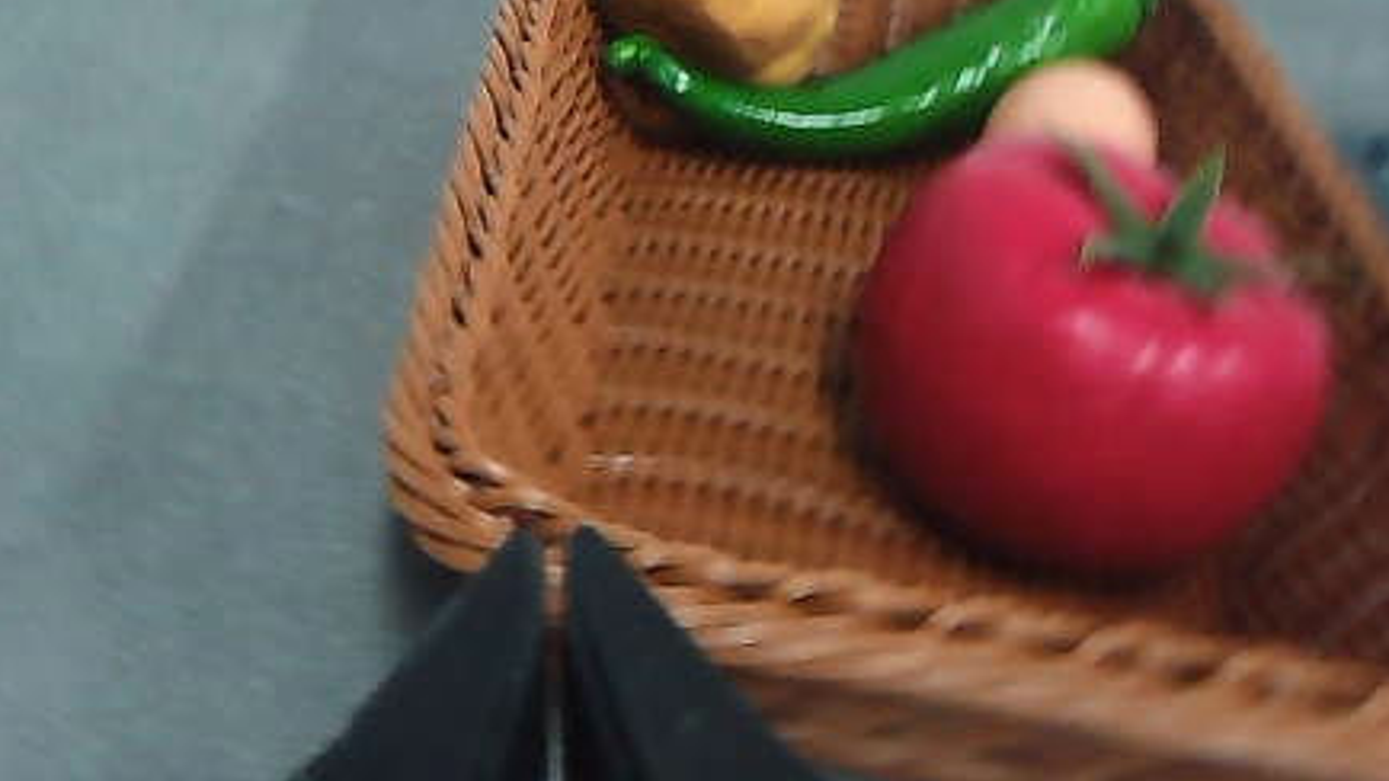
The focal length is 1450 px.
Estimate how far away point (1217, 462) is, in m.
0.25
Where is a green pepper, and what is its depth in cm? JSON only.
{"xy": [1083, 4], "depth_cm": 40.0}
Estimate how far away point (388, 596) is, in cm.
26.7
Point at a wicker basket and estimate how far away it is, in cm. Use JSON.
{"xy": [635, 302], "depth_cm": 34.0}
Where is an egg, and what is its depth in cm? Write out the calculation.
Location: (1076, 100)
Edges: (1005, 93), (1154, 114)
Span in pixels = √((1154 - 1005)² + (114 - 93)²) = 150 px
Actual span ≈ 3.7 cm
Distance = focal length × actual span / span in pixels = 1450 × 3.7 / 150 = 35.8 cm
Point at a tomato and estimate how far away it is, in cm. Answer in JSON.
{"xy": [1089, 350], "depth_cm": 24.8}
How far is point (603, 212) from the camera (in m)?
0.35
